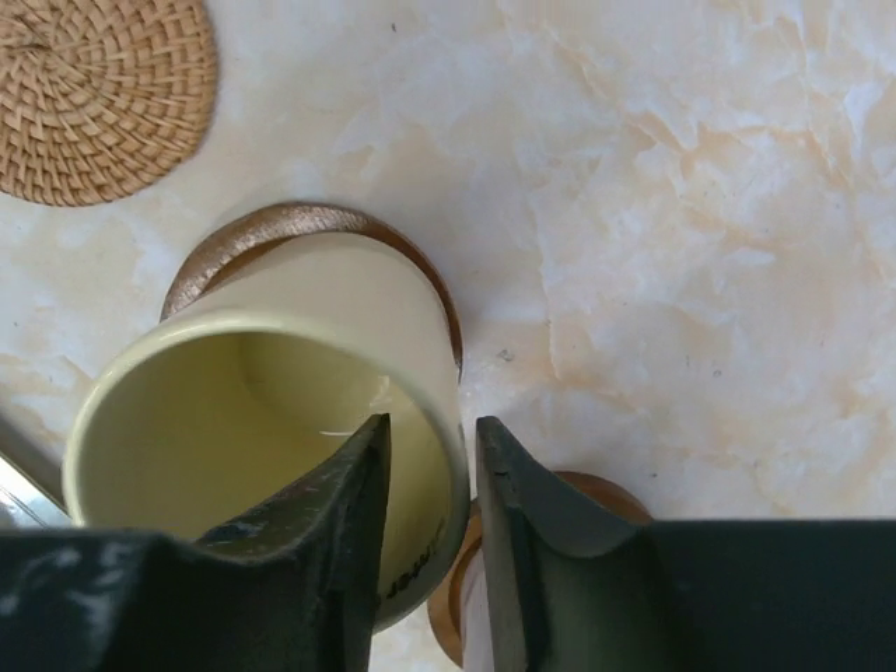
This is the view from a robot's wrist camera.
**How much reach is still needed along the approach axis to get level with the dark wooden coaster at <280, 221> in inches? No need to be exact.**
3 inches from the fingertips.

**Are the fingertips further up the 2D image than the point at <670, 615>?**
Yes.

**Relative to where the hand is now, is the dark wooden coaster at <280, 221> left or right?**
From what I can see, left.

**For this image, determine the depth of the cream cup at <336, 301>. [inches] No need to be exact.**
Roughly 5 inches from the viewpoint.

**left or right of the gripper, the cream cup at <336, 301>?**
I'm going with left.

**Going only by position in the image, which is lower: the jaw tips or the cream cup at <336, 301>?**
In the image, the jaw tips appear lower than the cream cup at <336, 301>.

